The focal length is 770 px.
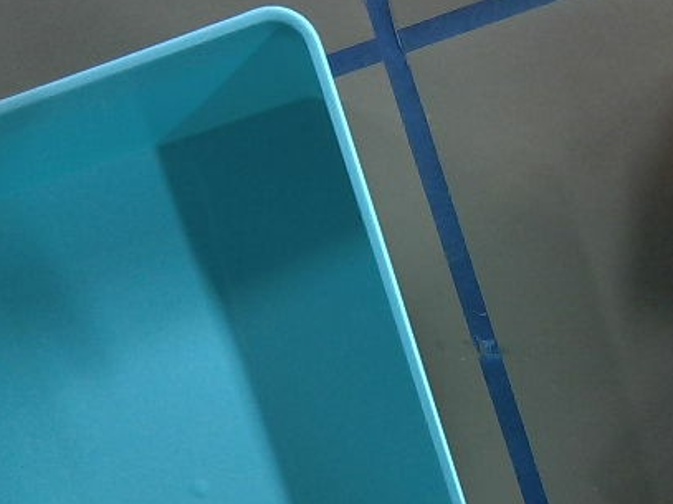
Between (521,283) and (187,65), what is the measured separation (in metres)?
0.165

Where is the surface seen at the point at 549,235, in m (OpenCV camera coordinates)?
(0.091, -0.007, 0.325)

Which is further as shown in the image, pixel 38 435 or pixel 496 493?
pixel 38 435

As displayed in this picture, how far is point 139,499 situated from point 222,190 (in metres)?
0.147

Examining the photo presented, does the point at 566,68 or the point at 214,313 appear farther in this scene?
the point at 214,313

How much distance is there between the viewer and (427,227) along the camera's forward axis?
1.089ft

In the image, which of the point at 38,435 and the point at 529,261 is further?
the point at 38,435

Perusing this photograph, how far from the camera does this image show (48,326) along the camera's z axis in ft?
1.164

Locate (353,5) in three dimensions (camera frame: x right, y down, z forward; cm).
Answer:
(0.7, -10.3, 33.0)

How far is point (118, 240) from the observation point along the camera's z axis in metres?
0.348

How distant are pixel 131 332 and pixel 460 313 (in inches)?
5.78

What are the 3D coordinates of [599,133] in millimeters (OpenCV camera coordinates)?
(111, -50, 320)

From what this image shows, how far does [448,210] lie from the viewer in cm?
33.0

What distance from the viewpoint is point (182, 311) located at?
0.347 meters

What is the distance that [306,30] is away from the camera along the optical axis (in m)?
0.231

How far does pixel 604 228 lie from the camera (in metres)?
0.322

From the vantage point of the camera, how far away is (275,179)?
33.8 cm

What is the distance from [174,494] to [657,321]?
229mm

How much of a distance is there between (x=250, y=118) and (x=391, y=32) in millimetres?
70

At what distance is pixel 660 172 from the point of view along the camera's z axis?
31.8cm

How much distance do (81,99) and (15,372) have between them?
15.9 cm
